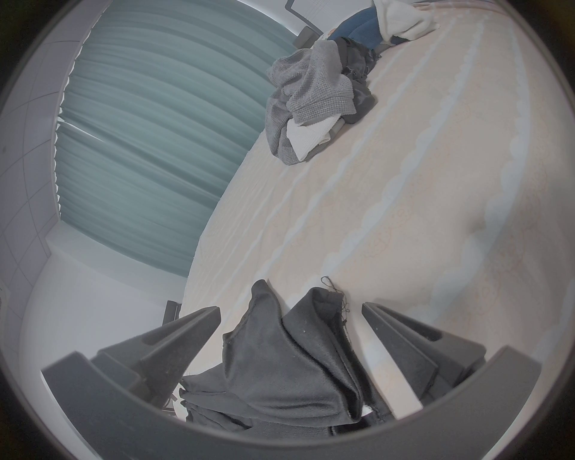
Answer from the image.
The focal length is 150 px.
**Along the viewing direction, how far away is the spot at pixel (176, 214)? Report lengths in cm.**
158.8

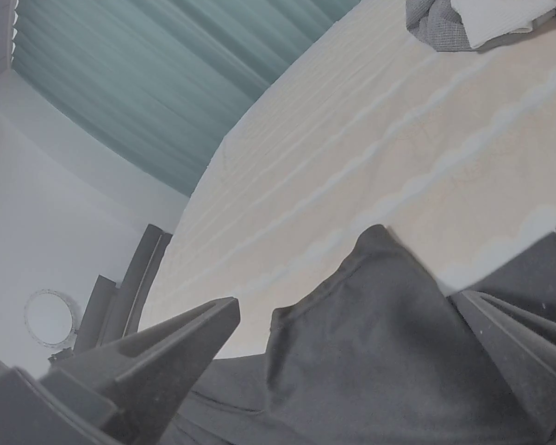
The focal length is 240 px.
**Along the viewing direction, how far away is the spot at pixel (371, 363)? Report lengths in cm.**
13.2

